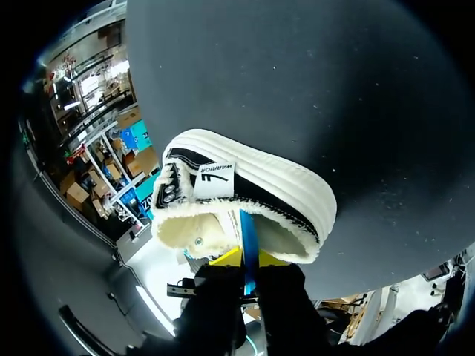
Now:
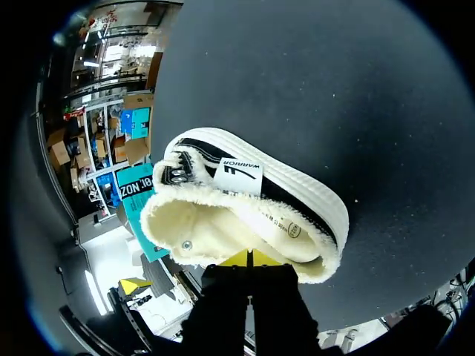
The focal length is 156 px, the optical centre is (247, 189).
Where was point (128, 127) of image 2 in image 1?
[132, 143]
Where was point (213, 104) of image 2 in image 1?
[185, 109]
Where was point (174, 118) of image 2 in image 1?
[163, 128]
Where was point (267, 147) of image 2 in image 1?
[239, 137]
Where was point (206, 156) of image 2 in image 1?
[190, 164]
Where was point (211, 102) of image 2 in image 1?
[183, 108]
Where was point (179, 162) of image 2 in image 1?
[171, 176]
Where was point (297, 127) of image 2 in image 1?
[255, 112]
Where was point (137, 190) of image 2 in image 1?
hidden
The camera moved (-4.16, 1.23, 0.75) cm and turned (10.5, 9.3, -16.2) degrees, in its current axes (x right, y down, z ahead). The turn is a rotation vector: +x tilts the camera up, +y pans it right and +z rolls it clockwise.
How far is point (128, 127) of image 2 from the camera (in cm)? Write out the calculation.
Same point in image 1: (132, 143)
Lens distortion: too large to triangulate
Depth by eye ≈ 102.3 cm
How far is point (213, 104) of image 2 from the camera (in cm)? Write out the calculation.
Same point in image 1: (185, 109)
Lens distortion: too large to triangulate
Depth by eye ≈ 18.1 cm
